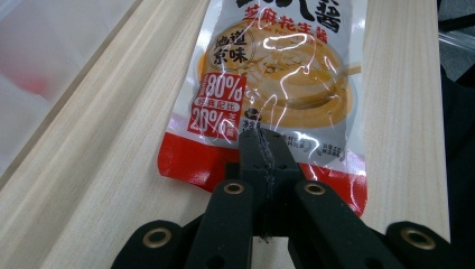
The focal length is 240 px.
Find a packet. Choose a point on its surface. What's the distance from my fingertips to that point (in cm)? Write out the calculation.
Where the fingertips would meet: at (258, 150), depth ≈ 11.4 cm
Packet: at (272, 80), depth ≈ 11.1 cm
Forward = object depth - fingertip depth = 11.1 - 11.4 = -0.3 cm
Right of the fingertips ≈ 0.6 cm
Down from the fingertips ≈ -3.2 cm
Total distance = sqrt(forward^2 + right^2 + down^2) = sqrt((-0.3)^2 + 0.6^2 + (-3.2)^2) = 3.3 cm
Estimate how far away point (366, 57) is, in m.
0.149
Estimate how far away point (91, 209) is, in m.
0.099
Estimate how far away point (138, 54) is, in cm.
13.1
